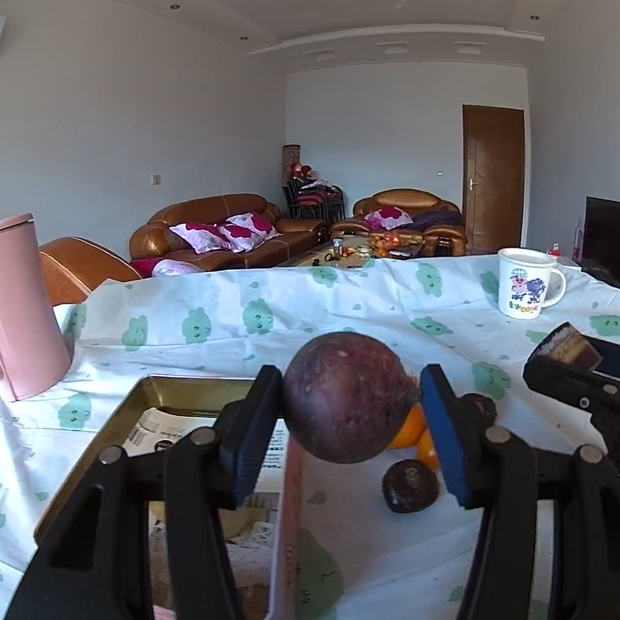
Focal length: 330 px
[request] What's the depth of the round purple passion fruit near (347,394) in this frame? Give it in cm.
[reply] 10.0 centimeters
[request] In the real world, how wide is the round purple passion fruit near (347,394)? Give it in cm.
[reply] 4.5 centimeters
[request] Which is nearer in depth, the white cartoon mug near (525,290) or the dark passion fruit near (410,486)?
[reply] the dark passion fruit
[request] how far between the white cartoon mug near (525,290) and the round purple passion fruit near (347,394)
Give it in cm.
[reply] 44.8 centimeters
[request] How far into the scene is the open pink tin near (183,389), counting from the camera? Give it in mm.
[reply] 262 millimeters
